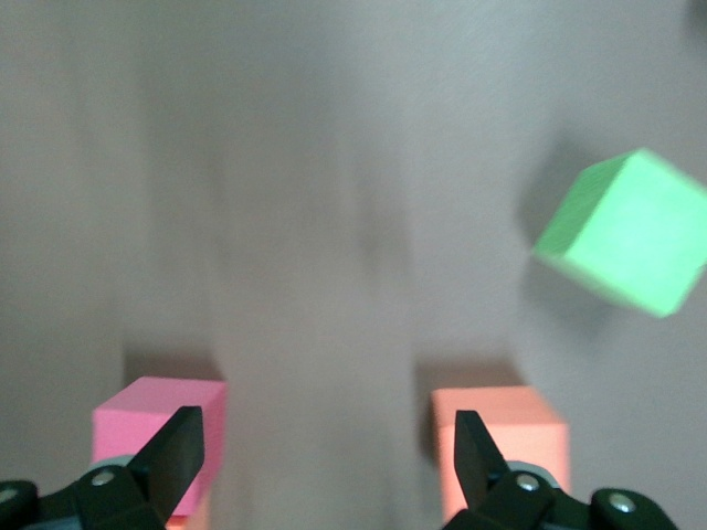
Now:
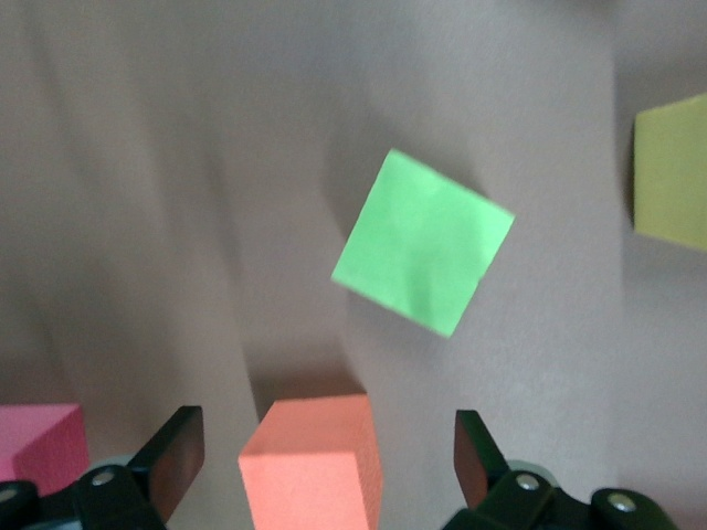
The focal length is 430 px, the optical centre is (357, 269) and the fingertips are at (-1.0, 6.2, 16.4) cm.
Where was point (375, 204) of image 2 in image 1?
[616, 195]
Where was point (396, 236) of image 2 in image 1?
[632, 224]
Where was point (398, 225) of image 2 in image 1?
[636, 214]
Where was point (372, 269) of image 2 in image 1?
[609, 251]
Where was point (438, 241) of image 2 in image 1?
[667, 231]
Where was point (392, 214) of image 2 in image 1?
[633, 204]
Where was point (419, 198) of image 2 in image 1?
[657, 191]
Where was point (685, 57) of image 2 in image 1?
out of view
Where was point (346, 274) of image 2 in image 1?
[584, 253]
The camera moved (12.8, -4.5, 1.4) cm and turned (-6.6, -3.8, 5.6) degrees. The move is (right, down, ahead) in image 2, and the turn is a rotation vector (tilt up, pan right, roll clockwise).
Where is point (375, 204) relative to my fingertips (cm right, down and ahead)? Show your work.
Match in image 1: (616, 195)
Lens distortion: small
Without the rotation = (616, 195) rotated by (6.6, 3.8, -5.6) degrees = (654, 110)
Shift in x = 654 − 375 = 279 px
Pixels from centre = 654 − 357 = 297 px
Depth = (focal length × move right − pixels from centre × move ahead) ÷ shift = (430 × 12.8 − 297 × 1.4) ÷ 279 = (5504 − 415.8) ÷ 279 = 5088.2 ÷ 279 = 18.2 cm
Right of the camera = (x − centre x) × depth ÷ focal length = (375 − 357) × 18.2 ÷ 430 = 0.8 cm
Down from the camera = (y − centre y) × depth ÷ focal length = (204 − 269) × 18.2 ÷ 430 = -2.8 cm
From the fingertips = (right, down, depth) − fingertips = (0.8, -2.8, 18.2) − (-1.0, 6.2, 16.4) = (1.8, -9.0, 1.8) cm
Between the fingers? no
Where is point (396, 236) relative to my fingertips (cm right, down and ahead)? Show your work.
Match in image 1: (632, 224)
Lens distortion: small
Without the rotation = (632, 224) rotated by (6.6, 3.8, -5.6) degrees = (672, 140)
Shift in x = 672 − 396 = 276 px
Pixels from centre = 672 − 357 = 315 px
Depth = (focal length × move right − pixels from centre × move ahead) ÷ shift = (430 × 12.8 − 315 × 1.4) ÷ 276 = (5504 − 441) ÷ 276 = 5063 ÷ 276 = 18.3 cm
Right of the camera = (x − centre x) × depth ÷ focal length = (396 − 357) × 18.3 ÷ 430 = 1.7 cm
Down from the camera = (y − centre y) × depth ÷ focal length = (236 − 269) × 18.3 ÷ 430 = -1.4 cm
From the fingertips = (right, down, depth) − fingertips = (1.7, -1.4, 18.3) − (-1.0, 6.2, 16.4) = (2.7, -7.6, 1.9) cm
Between the fingers? no
